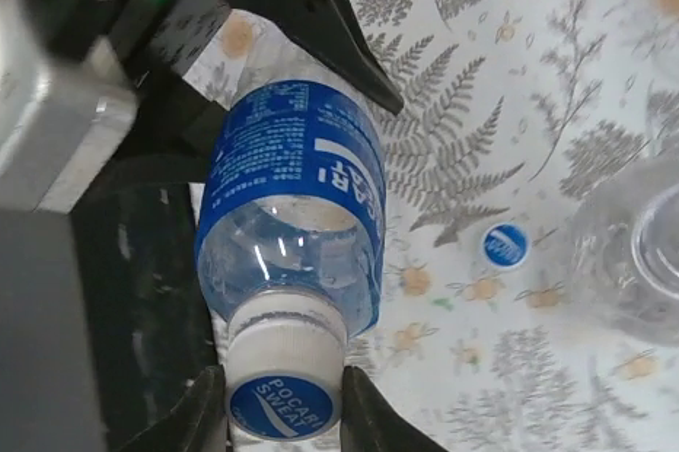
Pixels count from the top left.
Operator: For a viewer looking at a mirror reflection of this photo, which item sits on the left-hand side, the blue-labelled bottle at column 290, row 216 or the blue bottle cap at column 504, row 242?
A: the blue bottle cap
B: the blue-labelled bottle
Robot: A
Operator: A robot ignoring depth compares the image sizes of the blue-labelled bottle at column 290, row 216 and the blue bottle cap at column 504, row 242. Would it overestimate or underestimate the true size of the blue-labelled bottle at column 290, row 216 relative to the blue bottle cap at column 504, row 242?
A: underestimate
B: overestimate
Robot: B
